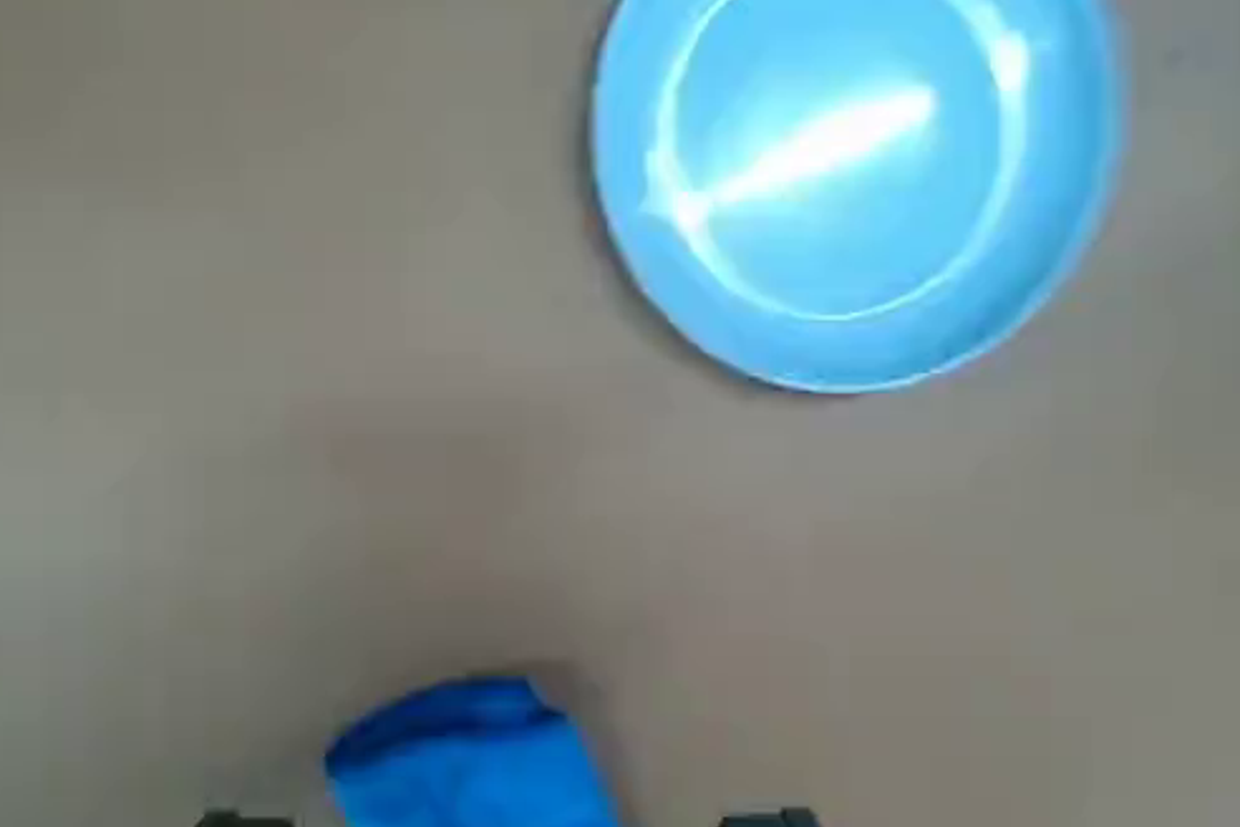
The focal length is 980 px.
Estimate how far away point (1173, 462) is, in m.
0.42
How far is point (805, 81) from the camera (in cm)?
37.6
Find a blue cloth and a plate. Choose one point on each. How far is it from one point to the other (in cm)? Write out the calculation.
Blue cloth: at (462, 780), depth ~ 39.6 cm
Plate: at (855, 117), depth ~ 37.9 cm
Gap across the image ~ 30.5 cm
Depth gap = 39.6 - 37.9 = 1.7 cm
Straight-line distance = sqrt(gap across the image**2 + depth gap**2) = sqrt(30.5**2 + 1.7**2) = 30.5 cm
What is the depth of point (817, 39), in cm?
37.3
